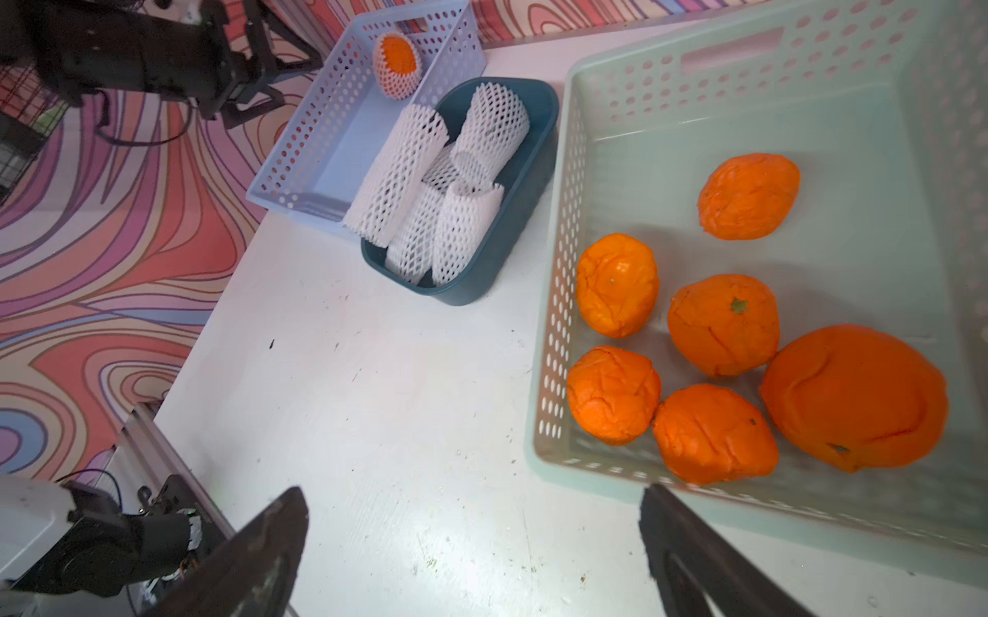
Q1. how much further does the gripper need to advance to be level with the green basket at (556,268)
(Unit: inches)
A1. 7.7 inches.

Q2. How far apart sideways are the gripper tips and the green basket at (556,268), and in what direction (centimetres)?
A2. 6.1 centimetres right.

